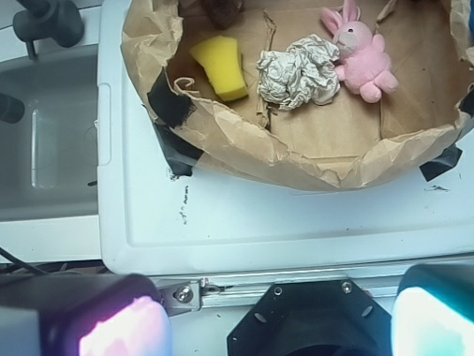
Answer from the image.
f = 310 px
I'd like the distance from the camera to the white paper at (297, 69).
About 25.0 centimetres

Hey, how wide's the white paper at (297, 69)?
About 6.6 centimetres

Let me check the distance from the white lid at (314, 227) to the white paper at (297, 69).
About 13.6 centimetres

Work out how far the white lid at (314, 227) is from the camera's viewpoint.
About 27.8 centimetres

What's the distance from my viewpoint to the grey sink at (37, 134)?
About 32.9 centimetres

